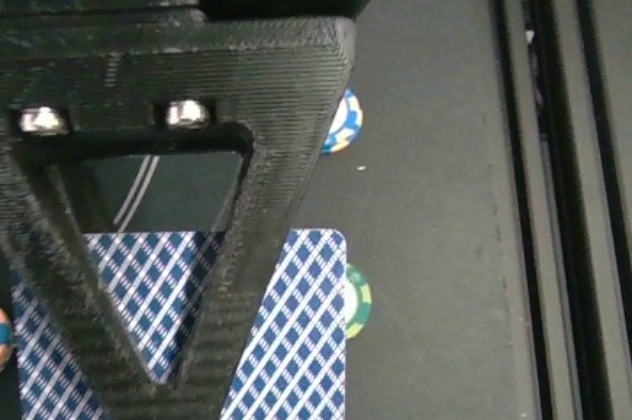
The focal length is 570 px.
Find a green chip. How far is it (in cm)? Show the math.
Location: (358, 299)
Edges: (358, 270), (358, 333)
Apparent size = 333 − 270 = 63 px
Actual size ≈ 2.9 cm
Distance from the camera = focal length × actual size / apparent size = 570 × 2.9 / 63 = 26.2 cm
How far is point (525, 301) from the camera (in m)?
0.272
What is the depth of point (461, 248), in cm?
27.9
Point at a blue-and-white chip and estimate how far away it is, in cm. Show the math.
Location: (350, 118)
Edges: (337, 151), (357, 98)
Apparent size = √((357 − 337)² + (151 − 98)²) = 57 px
Actual size ≈ 3.0 cm
Distance from the camera = focal length × actual size / apparent size = 570 × 3.0 / 57 = 30.0 cm
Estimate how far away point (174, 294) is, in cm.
10.4
